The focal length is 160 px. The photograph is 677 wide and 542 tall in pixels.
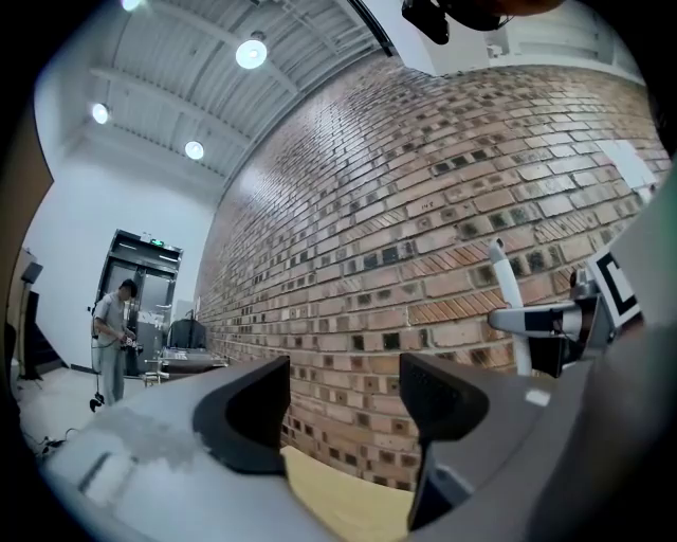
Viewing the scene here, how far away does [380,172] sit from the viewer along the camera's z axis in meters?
0.56

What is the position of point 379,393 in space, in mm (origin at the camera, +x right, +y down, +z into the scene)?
(102, 333, 376)

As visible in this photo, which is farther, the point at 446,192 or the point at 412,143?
the point at 412,143

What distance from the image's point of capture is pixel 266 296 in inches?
32.66

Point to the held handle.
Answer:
(504,288)

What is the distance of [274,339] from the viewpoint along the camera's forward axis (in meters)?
0.70

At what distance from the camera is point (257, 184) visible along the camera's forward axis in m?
1.58

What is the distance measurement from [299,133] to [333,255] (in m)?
1.55

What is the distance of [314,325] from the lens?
57.2cm

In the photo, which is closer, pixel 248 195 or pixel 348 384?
pixel 348 384

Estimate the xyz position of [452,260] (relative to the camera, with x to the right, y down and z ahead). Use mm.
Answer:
(276, -32, 354)

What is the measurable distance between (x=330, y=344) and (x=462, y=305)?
410mm

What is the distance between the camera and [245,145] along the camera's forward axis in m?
3.27

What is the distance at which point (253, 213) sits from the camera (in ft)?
4.44

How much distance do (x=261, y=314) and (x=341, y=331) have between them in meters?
0.55

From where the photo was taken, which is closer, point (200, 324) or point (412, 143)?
point (412, 143)

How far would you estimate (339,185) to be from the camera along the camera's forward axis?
2.226ft

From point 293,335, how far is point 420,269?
54.3 cm
